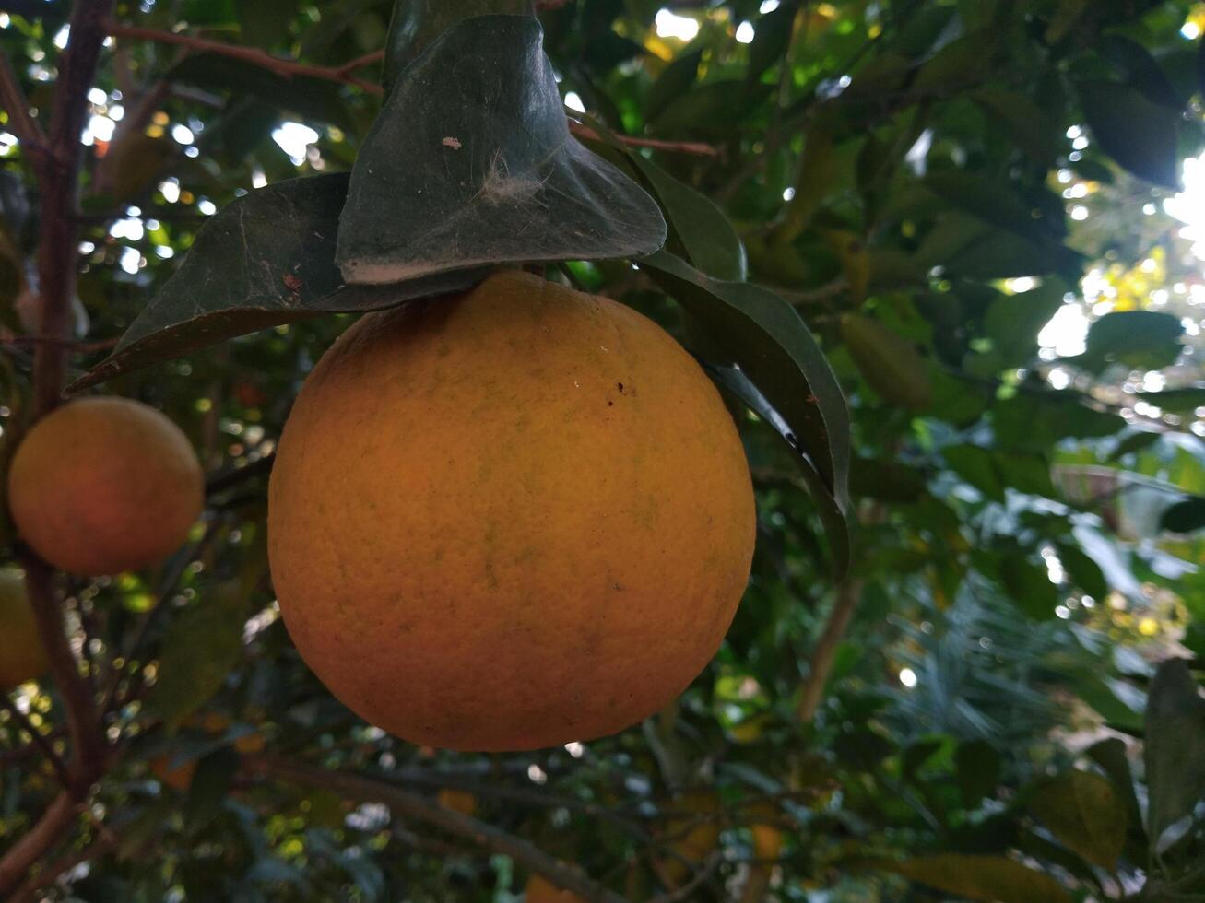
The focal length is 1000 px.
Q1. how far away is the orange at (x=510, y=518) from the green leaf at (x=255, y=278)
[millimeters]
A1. 52 mm

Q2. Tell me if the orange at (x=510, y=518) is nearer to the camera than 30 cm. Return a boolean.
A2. true

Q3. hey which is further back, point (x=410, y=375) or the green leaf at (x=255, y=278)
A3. point (x=410, y=375)

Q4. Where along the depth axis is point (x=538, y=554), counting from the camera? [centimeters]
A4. 15.9 cm

